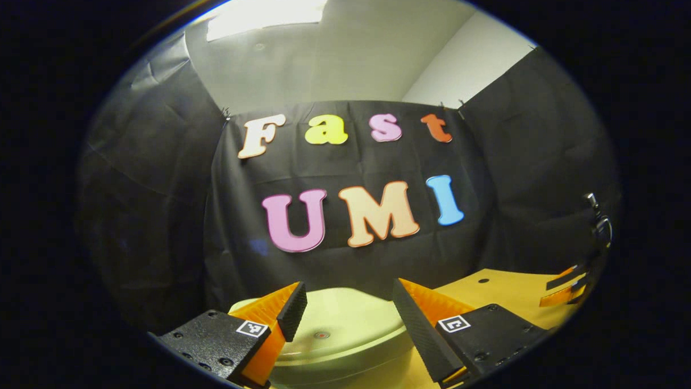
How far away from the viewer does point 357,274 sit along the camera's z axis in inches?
27.15

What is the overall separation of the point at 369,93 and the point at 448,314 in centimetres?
250.0

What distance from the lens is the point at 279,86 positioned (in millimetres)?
1691

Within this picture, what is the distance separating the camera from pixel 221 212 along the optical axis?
73.3 centimetres

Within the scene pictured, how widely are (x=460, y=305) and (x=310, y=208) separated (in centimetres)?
73.2

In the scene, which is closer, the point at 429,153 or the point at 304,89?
the point at 429,153

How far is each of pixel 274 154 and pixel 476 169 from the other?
3.659ft

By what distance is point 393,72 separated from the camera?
157.8cm

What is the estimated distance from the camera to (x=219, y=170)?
0.784 m

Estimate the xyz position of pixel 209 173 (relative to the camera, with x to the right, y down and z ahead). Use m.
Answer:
(-0.731, -0.137, 0.762)

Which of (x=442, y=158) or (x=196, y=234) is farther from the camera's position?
(x=442, y=158)

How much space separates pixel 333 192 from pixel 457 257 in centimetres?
71.4

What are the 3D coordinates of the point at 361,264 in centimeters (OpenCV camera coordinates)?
(6.6, 33.7, 70.4)

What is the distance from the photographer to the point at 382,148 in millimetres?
906

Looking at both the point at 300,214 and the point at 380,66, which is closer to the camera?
the point at 300,214

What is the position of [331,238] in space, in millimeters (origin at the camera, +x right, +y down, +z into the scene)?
(-61, 211, 735)

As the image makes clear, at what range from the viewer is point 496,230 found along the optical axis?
0.676 m

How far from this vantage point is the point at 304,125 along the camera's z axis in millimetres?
937

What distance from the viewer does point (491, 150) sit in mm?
775

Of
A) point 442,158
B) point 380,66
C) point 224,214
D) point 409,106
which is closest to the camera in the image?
point 224,214

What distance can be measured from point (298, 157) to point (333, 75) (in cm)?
157.3

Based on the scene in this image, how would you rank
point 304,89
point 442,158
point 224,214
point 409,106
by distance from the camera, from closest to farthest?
point 224,214, point 442,158, point 409,106, point 304,89

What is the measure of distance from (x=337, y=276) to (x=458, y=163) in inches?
35.82
